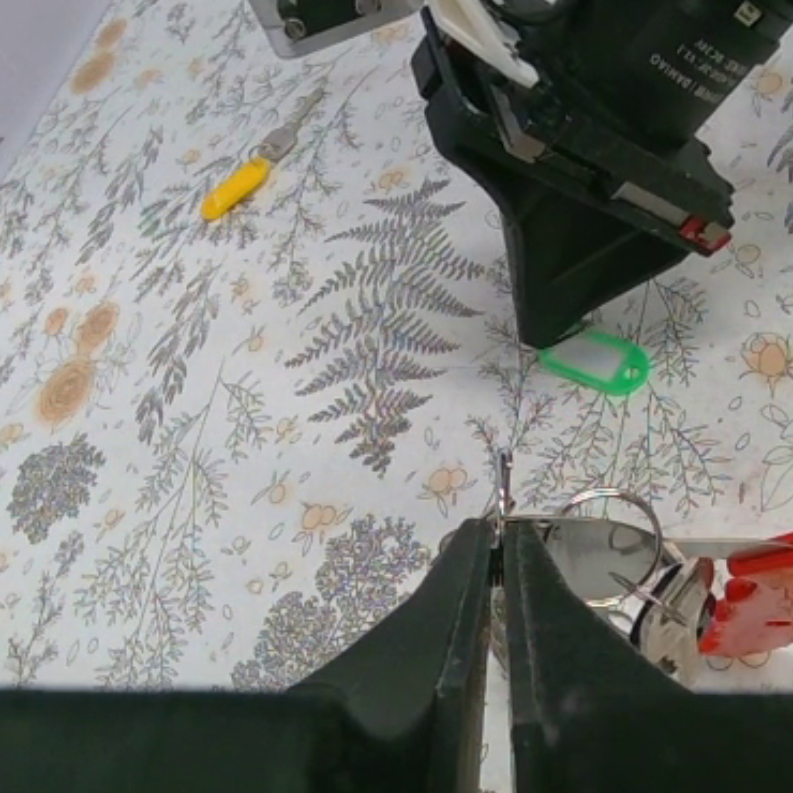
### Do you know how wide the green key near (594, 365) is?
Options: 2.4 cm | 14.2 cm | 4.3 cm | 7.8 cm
2.4 cm

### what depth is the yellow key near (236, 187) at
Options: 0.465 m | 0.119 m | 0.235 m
0.465 m

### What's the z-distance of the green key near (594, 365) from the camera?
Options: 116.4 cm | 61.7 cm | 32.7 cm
32.7 cm

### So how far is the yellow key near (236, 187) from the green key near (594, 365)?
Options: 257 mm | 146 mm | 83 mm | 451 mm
257 mm

